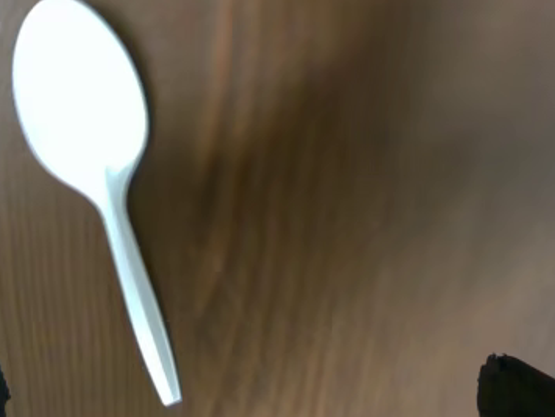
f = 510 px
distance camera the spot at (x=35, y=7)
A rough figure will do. 15 centimeters from the camera.
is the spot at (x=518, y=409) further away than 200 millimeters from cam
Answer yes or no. no
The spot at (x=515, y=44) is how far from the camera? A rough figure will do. Its depth is about 23 centimeters.
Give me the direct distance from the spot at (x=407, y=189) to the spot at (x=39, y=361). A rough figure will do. Close to 17 centimeters.
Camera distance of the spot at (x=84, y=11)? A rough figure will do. Its depth is about 15 centimeters.
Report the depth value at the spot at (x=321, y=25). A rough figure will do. I'd say 19 centimeters.
